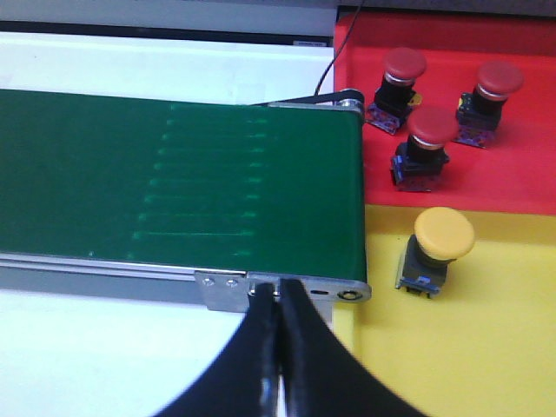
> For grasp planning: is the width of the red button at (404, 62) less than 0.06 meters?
Yes.
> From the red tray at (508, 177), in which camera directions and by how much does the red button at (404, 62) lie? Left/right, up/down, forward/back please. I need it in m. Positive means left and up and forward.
+0.103, +0.099, -0.024
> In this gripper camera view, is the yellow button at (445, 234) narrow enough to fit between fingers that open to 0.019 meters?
No.
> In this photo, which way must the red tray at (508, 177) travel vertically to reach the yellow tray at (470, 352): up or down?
down
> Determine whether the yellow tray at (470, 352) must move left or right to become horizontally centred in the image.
left
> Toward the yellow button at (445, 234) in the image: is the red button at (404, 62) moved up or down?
down
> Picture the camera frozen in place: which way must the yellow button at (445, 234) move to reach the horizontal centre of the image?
left
